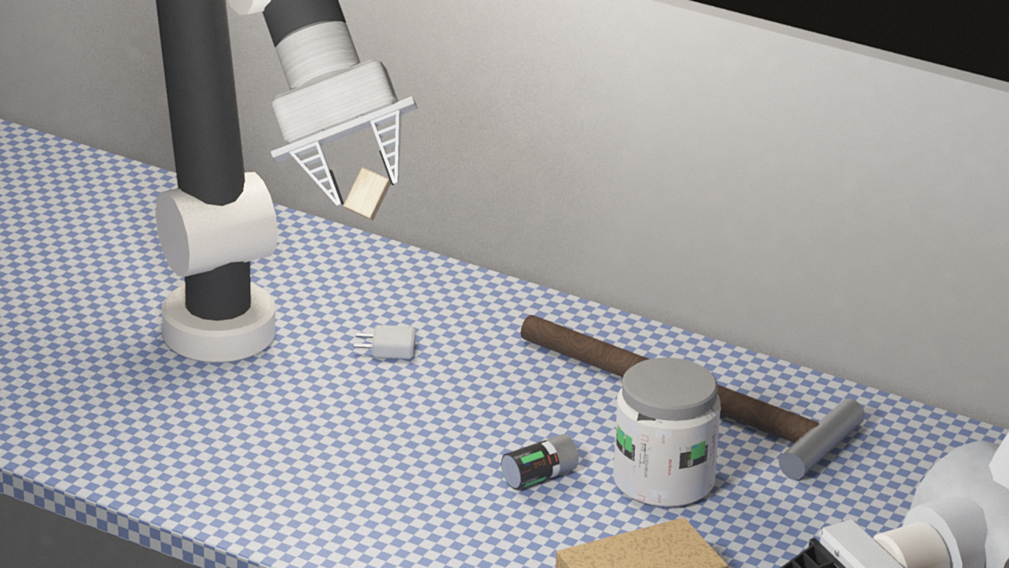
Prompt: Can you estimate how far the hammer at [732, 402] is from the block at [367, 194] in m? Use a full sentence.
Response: The distance from the block at [367, 194] to the hammer at [732, 402] is 0.5 m.

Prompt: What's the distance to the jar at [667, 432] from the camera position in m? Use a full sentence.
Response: From the viewpoint of this photo, the jar at [667, 432] is 2.5 m away.

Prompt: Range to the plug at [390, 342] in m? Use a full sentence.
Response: The distance from the camera to the plug at [390, 342] is 2.8 m.

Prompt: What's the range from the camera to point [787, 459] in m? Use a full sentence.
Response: The photo places point [787, 459] at a depth of 2.6 m.

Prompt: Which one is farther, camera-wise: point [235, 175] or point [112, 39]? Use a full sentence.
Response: As for point [235, 175] and point [112, 39], the farther away is point [112, 39].

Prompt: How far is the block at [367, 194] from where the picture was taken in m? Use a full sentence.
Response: The block at [367, 194] sits 2.4 m from the camera.

